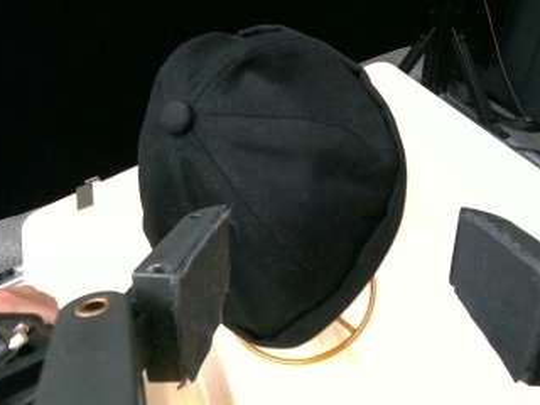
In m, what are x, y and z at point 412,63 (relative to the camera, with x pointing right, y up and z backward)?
(0.559, 0.546, -1.386)

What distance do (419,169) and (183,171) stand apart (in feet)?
1.183

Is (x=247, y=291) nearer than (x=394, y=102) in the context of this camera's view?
Yes

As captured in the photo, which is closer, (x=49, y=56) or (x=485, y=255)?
(x=485, y=255)

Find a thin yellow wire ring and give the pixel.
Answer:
[345,336]

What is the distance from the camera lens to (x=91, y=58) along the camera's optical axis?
1.021 metres

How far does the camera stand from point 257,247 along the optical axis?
0.175 meters

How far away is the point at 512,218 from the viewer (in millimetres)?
384

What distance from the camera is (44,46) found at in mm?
965

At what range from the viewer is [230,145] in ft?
0.569

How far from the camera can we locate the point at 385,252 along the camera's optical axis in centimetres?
20.6

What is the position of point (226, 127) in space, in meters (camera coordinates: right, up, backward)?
(-0.020, 0.035, -0.174)

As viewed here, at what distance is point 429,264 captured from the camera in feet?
1.221

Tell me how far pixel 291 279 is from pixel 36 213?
48.9cm

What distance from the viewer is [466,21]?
4.342 ft

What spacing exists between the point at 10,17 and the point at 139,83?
0.313 metres

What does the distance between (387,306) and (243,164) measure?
0.254m

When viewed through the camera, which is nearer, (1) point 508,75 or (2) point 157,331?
(2) point 157,331
